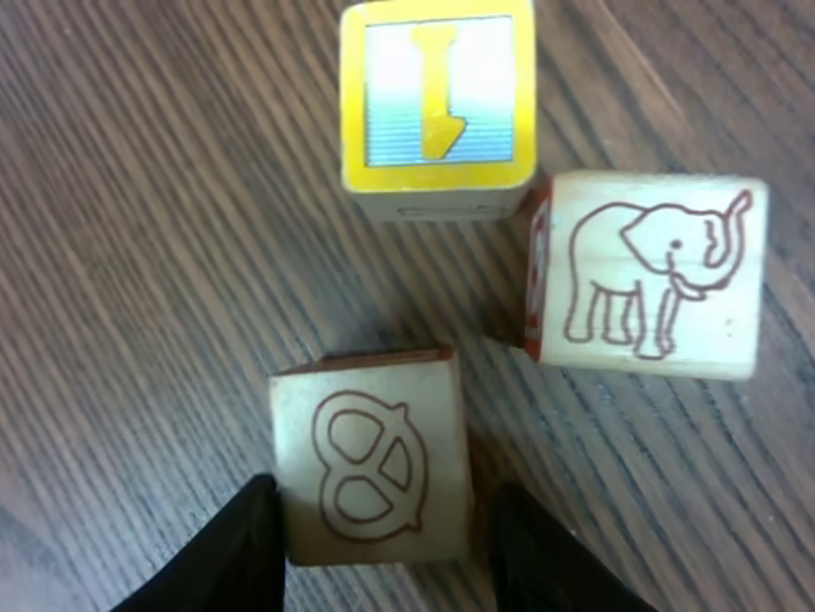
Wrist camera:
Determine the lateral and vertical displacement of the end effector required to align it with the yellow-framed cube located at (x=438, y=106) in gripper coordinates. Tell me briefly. Shift 0.006 m to the right and 0.064 m up.
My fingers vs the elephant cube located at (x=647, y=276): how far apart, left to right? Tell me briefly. About 0.036 m to the right, I think.
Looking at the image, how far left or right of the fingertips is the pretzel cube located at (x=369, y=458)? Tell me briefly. Roughly 0.005 m to the left.
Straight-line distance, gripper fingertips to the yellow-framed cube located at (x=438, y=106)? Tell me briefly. The yellow-framed cube located at (x=438, y=106) is 0.066 m away.
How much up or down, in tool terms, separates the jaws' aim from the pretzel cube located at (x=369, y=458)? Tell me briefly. Just 0.015 m up.
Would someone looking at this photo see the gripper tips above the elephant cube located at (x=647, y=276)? No.
